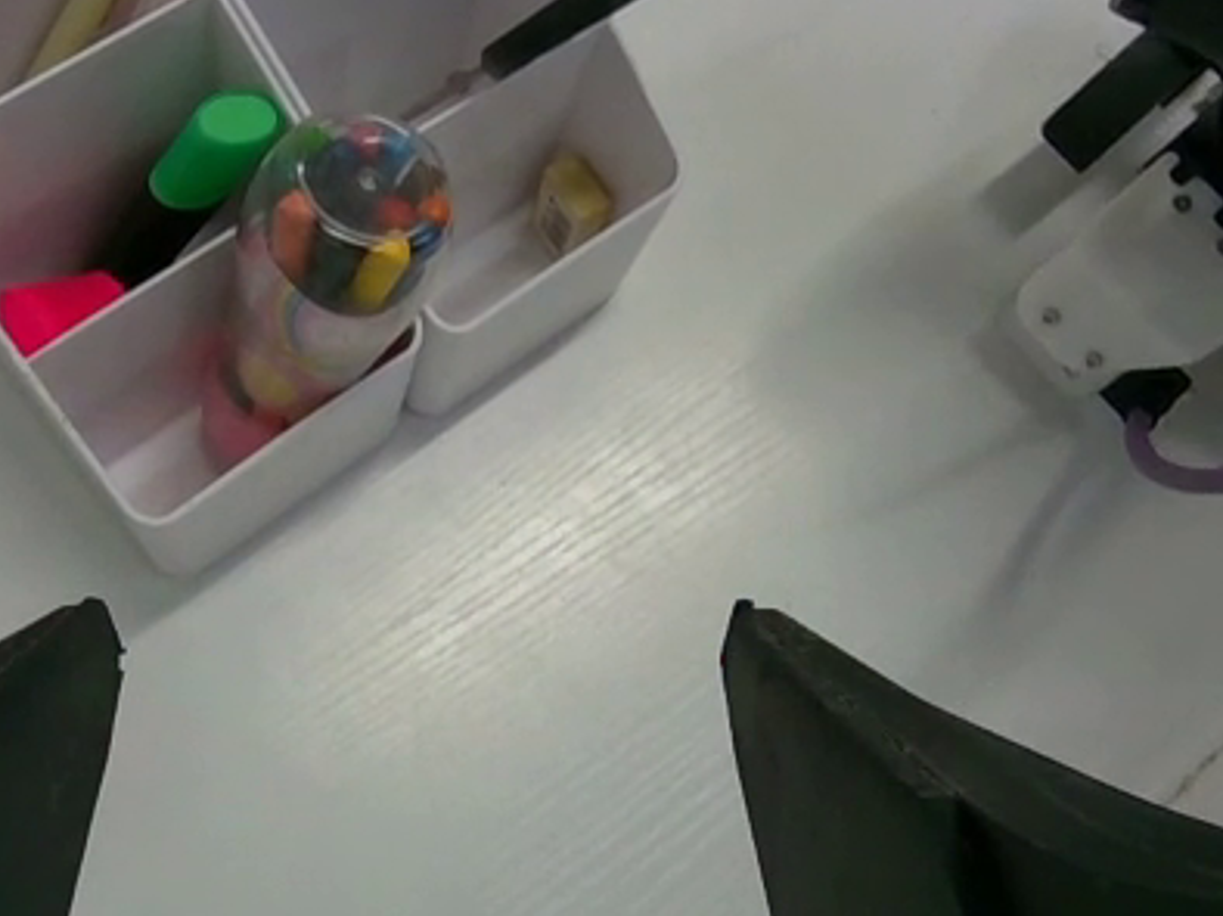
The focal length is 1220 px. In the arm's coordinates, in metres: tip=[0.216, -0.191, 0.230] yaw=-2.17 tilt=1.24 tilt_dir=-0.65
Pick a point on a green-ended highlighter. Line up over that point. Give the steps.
Green-ended highlighter: at (228, 138)
Going straight down, the gripper lands at: (350, 816)
Error right in the image: about -0.039 m
Error up in the image: about 0.154 m
Image right, in the arm's axes = (cos(yaw), sin(yaw)) = (cos(-2.17), sin(-2.17)) = (-0.564, -0.826)
Image up, in the arm's axes = (-sin(yaw), cos(yaw)) = (0.826, -0.564)
Move = error right * image right + error up * image up = -0.039 * (-0.564, -0.826) + 0.154 * (0.826, -0.564) = (0.149, -0.055) m
New position = tip + move = (0.216, -0.191) + (0.149, -0.055) = (0.365, -0.246) m
Length of the move = sqrt(0.149^2 + (-0.055)^2) = 0.159 m
Lined up before the move (within 0.02 m)? 0.159 >= 0.02, so no
